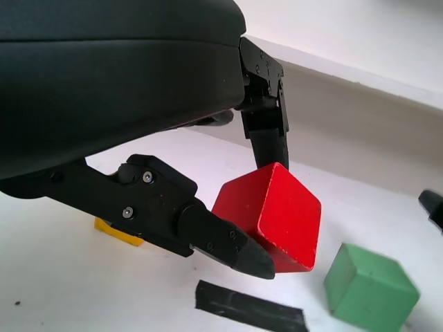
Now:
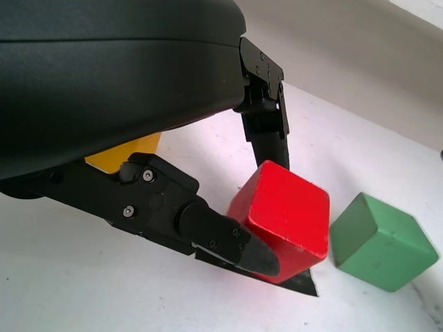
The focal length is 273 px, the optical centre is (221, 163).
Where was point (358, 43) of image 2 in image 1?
[338, 119]
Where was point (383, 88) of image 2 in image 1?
[371, 154]
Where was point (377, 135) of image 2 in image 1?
[376, 196]
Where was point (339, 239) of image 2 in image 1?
[331, 288]
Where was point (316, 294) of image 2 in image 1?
out of view
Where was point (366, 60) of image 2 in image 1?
[349, 132]
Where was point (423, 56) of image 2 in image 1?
[399, 123]
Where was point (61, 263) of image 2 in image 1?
[86, 309]
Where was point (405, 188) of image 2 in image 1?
[407, 243]
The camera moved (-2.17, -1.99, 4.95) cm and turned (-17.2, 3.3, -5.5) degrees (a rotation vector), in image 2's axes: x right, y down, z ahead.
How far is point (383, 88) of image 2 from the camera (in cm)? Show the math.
Match in image 1: (371, 154)
Lens distortion: small
Corrected for the turn = (371, 154) rotated by (17.2, -3.3, 5.5) degrees = (362, 85)
Parallax in x = 362 − 383 = -21 px
Pixels from centre = 362 − 221 = 141 px
Depth = (focal length × move right − pixels from centre × move ahead) ÷ parallax = (273 × (-2.17) − 141 × 4.95) ÷ (-21) = (-592.41 − 697.95) ÷ (-21) = -1290.36 ÷ (-21) = 61.4 cm
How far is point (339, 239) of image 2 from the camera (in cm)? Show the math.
Match in image 1: (331, 288)
Lens distortion: small
Corrected for the turn = (331, 288) rotated by (17.2, -3.3, 5.5) degrees = (297, 205)
Parallax in x = 297 − 339 = -42 px
Pixels from centre = 297 − 221 = 76 px
Depth = (focal length × move right − pixels from centre × move ahead) ÷ parallax = (273 × (-2.17) − 76 × 4.95) ÷ (-42) = (-592.41 − 376.2) ÷ (-42) = -968.61 ÷ (-42) = 23.1 cm
